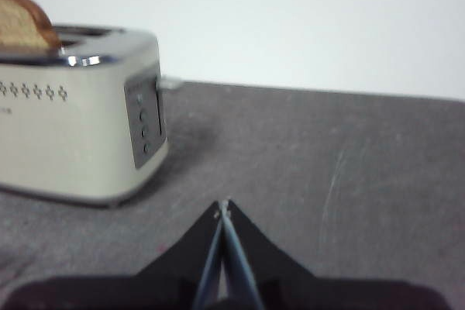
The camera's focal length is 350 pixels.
**Question:** Should the TCP slide left or right to align with the toaster?
**Answer:** Should be left.

